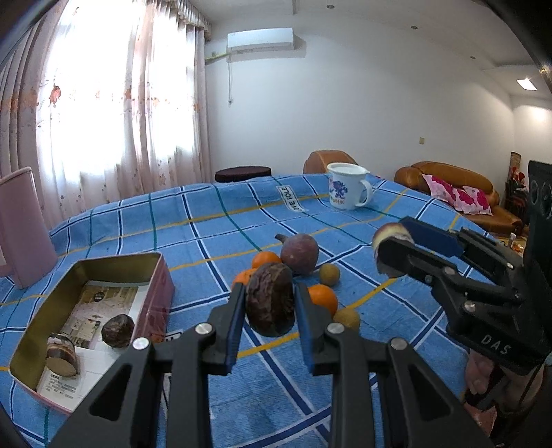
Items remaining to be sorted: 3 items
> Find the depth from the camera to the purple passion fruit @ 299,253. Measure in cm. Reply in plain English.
23.7 cm or so.
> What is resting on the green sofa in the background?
The sofa is brown; pink cushions rest on it.
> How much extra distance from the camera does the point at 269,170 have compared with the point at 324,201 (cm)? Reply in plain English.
160.2 cm farther.
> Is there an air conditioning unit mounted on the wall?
Yes, an air conditioning unit is mounted on the wall.
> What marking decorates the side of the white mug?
A blue design.
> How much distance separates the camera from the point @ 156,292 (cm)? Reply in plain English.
17.5 cm, roughly.
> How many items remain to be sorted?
There are 3 items remaining to be sorted.
